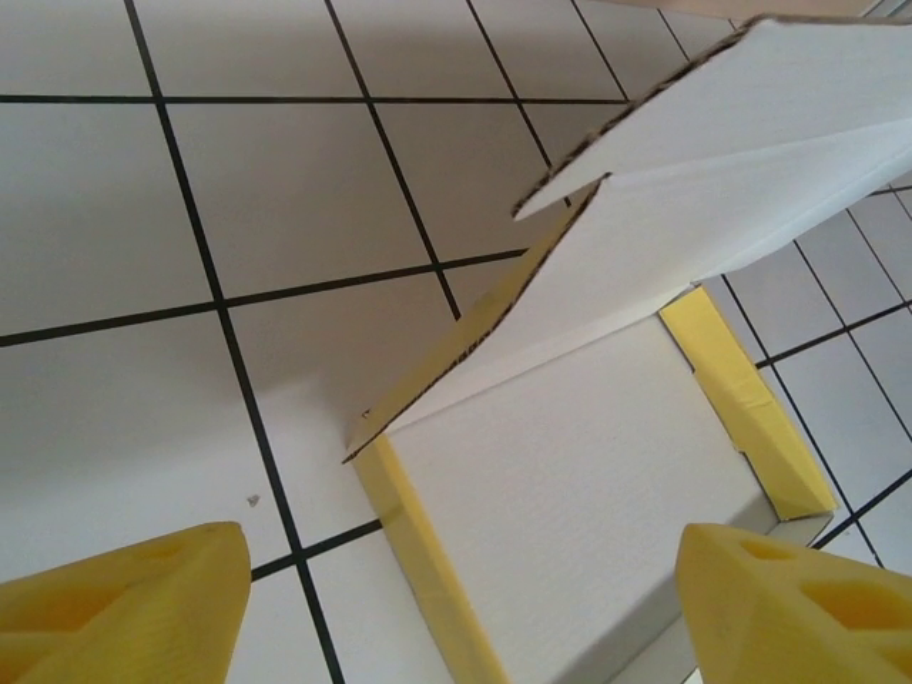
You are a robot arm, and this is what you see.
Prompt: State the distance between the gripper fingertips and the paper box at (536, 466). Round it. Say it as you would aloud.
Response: sixteen centimetres

